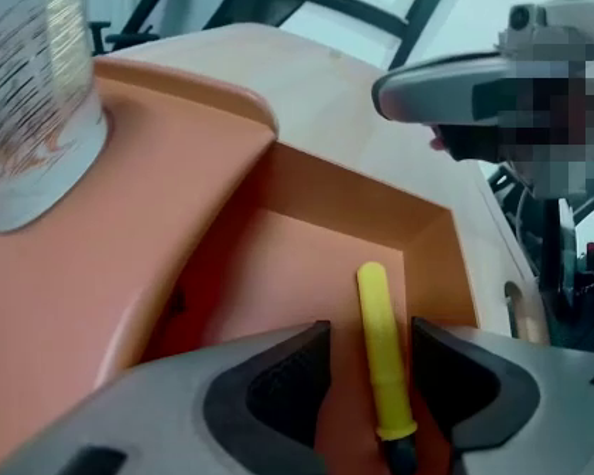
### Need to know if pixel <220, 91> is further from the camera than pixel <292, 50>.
No.

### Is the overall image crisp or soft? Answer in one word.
Soft

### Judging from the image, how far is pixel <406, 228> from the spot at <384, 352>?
Looks like 8.2 centimetres.

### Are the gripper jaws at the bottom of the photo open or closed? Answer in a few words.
They are open

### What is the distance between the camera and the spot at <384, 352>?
The spot at <384, 352> sits about 10.2 centimetres away.

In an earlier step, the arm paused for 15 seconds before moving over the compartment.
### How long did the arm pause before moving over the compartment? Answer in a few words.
15 seconds

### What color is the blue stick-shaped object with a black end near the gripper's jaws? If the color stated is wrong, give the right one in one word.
Yellow

